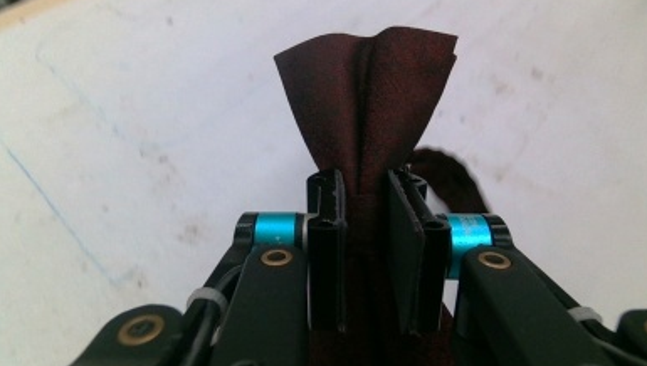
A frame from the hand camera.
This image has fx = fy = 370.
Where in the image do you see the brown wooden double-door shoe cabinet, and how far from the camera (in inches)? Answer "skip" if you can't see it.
skip
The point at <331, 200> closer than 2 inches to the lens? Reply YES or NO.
NO
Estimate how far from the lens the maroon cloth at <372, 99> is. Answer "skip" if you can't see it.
around 4.3 inches
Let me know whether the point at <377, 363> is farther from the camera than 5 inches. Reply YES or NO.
NO
